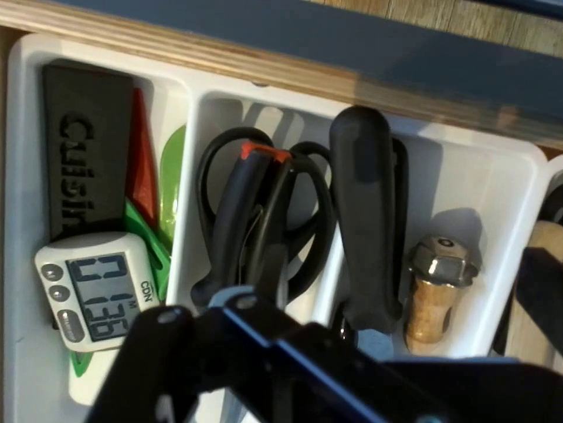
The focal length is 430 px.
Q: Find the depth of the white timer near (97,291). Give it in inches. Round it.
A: That's 11in.
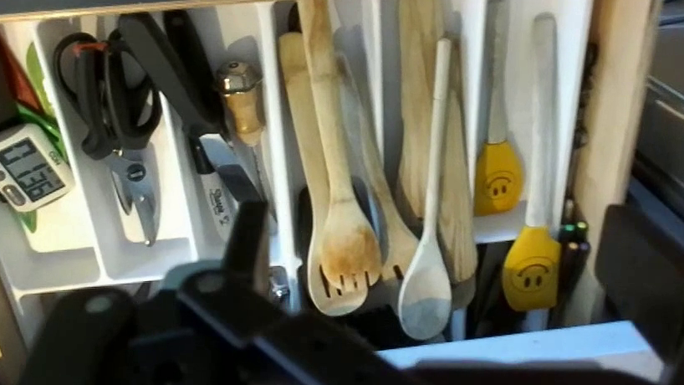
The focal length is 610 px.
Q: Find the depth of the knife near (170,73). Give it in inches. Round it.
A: That's 19in.
